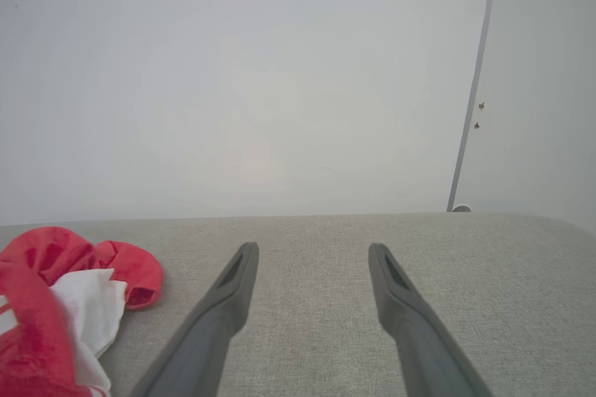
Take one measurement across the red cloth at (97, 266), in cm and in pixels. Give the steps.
Physical span ≈ 12.6 cm
Edges: (11, 241), (161, 285)
Apparent span = √((161 - 11)² + (285 - 241)²) = 156 px
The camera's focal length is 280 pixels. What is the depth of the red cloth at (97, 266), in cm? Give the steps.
Distance = focal length · physical span / apparent span = 280 · 12.6 / 156 = 22.6 cm
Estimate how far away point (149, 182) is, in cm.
57.2
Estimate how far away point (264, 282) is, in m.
0.271
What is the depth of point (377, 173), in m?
0.562
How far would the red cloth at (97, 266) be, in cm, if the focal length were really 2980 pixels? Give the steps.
Distance = focal length · physical span / apparent span = 2980 · 12.6 / 156 = 240.7 cm
